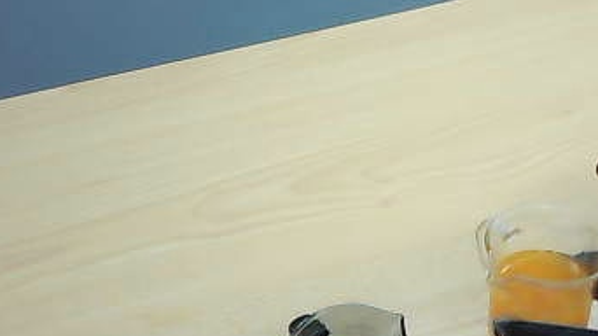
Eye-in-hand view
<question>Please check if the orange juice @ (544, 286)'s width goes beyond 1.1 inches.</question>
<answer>yep</answer>
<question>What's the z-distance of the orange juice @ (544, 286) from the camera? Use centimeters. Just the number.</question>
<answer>36.5</answer>
